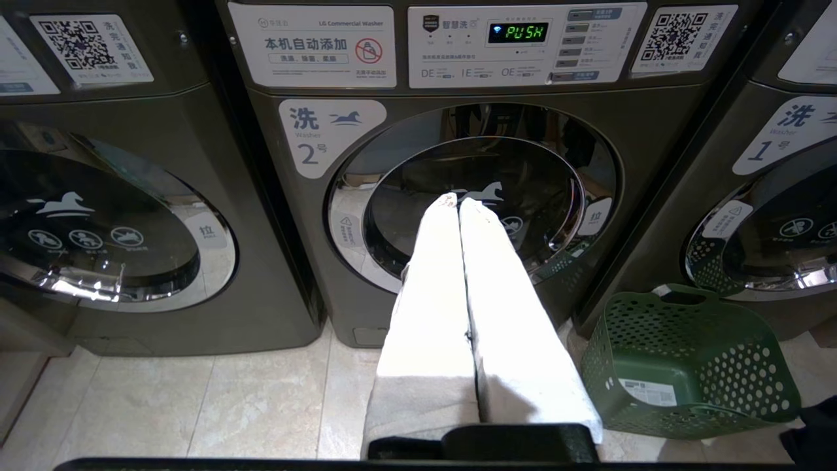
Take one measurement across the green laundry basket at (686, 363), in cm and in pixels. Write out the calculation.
True span ~ 38.6 cm
Endpoints: (672, 284), (700, 439)
Span in the image = sqrt((700 - 672)**2 + (439 - 284)**2) = 158 px
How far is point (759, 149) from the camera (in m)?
0.667
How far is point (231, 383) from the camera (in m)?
1.208
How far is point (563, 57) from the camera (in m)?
0.540
